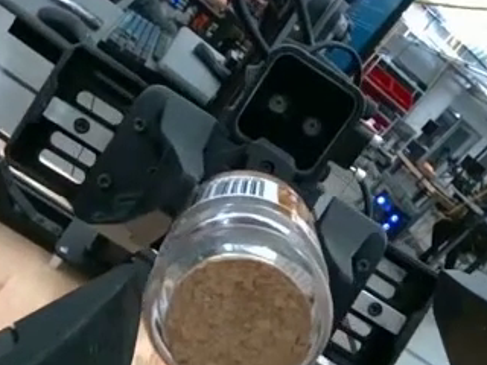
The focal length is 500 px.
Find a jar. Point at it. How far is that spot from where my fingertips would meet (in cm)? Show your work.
Where the fingertips would meet: at (293, 289), depth ~ 10.9 cm
Jar: at (236, 294), depth ~ 9.9 cm
Forward = object depth - fingertip depth = 9.9 - 10.9 = -1.0 cm
Right of the fingertips ~ -1.2 cm
Down from the fingertips ~ -0.1 cm
Total distance = sqrt(forward**2 + right**2 + down**2) = sqrt((-1.0)**2 + (-1.2)**2 + (-0.1)**2) = 1.6 cm
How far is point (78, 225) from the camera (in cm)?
60.5
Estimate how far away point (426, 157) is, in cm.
489.3
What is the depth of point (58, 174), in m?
0.207
